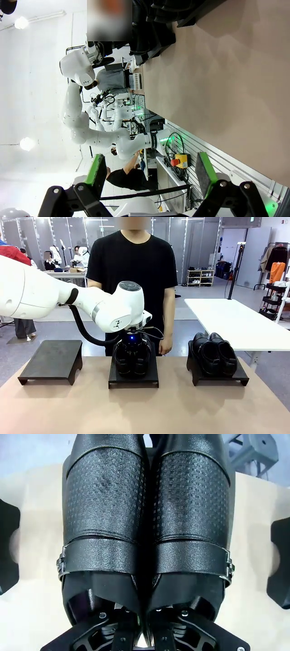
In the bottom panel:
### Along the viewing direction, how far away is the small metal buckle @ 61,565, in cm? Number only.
10.7

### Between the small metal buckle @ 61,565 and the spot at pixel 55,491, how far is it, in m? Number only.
0.245

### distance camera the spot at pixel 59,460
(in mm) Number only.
1027

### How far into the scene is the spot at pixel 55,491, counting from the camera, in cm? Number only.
28.4

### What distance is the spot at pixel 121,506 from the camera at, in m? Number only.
0.104

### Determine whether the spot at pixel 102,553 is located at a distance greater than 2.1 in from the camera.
Yes

